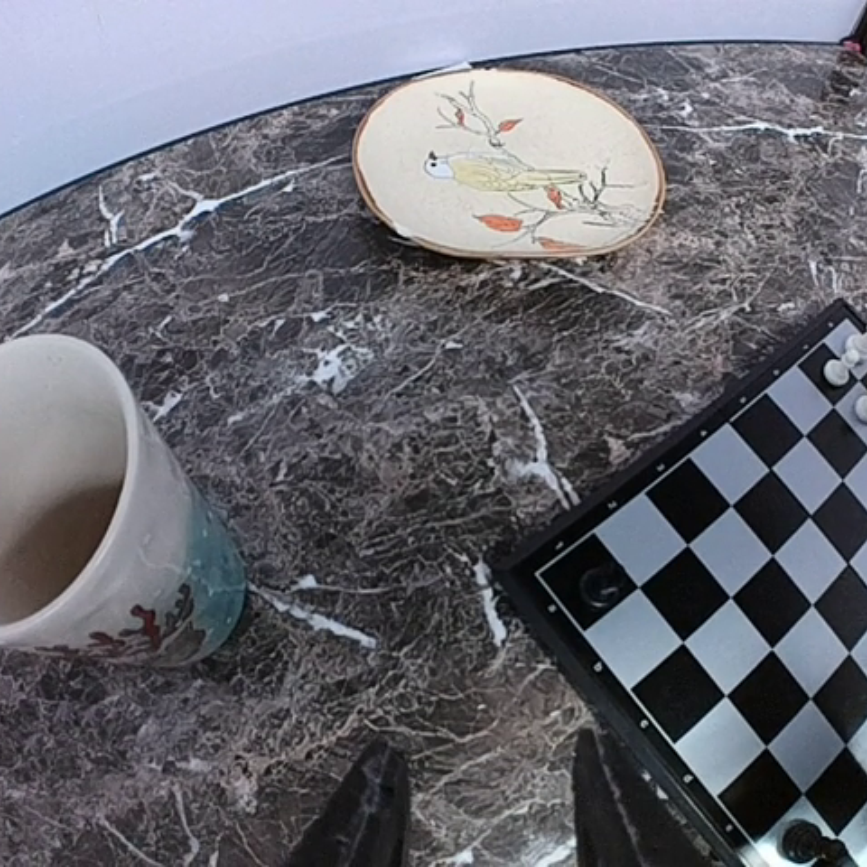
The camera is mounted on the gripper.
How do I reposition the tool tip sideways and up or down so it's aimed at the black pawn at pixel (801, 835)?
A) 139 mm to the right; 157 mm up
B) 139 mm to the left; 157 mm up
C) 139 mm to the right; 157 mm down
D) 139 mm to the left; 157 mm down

C

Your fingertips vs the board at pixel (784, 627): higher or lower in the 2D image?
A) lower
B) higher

A

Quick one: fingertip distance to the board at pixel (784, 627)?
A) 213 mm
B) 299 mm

A

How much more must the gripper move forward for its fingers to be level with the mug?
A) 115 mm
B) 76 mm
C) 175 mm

A

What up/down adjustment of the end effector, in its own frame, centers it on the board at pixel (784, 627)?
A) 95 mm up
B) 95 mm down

B

